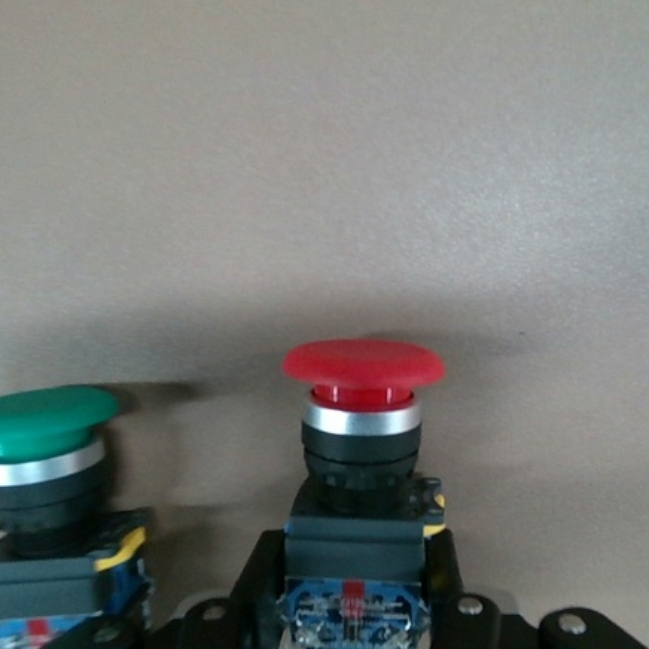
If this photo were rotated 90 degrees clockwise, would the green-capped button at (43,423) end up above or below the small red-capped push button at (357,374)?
above
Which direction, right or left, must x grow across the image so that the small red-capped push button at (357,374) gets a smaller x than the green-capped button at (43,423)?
left
